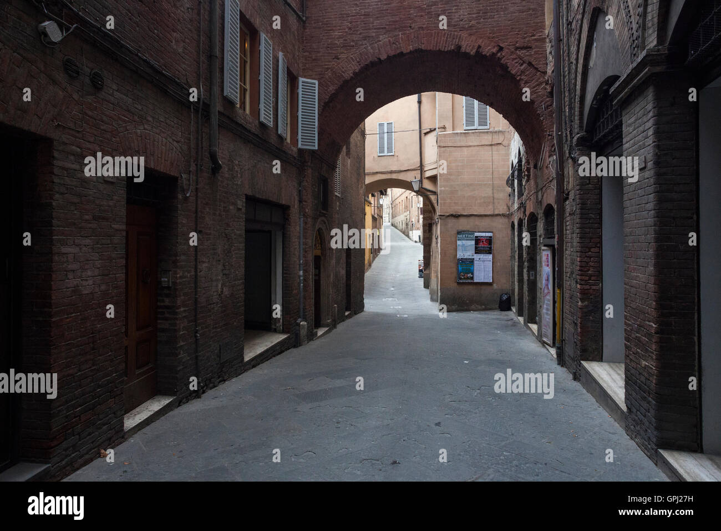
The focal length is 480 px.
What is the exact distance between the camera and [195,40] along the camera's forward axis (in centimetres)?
649

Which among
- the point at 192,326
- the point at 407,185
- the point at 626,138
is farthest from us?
the point at 407,185

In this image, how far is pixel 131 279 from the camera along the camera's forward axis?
18.4 ft

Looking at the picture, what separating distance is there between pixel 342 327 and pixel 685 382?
1033 cm

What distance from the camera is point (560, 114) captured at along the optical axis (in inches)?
333

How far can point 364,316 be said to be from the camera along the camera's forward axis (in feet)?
55.0

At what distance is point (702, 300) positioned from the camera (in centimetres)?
418

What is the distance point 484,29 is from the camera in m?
10.5

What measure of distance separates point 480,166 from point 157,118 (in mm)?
15476

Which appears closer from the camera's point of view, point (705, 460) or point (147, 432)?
point (705, 460)

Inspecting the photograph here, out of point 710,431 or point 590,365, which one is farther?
point 590,365

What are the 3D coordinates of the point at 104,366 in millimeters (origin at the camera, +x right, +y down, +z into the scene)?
(-2458, 967, 4594)

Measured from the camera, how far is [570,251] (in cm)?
790

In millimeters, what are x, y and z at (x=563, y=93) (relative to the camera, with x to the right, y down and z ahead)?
(3536, -3004, 8344)

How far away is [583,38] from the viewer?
6871 mm

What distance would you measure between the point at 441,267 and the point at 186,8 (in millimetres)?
14479

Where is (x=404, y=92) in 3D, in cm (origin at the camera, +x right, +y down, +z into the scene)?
(118, -468, 1295)

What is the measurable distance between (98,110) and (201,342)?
129 inches

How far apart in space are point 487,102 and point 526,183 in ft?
7.89

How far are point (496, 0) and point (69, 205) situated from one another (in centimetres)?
988

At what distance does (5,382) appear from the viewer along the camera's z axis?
3.91m

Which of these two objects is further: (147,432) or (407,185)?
(407,185)

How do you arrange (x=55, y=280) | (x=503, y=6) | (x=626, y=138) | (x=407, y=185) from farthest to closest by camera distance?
(x=407, y=185) > (x=503, y=6) > (x=626, y=138) > (x=55, y=280)
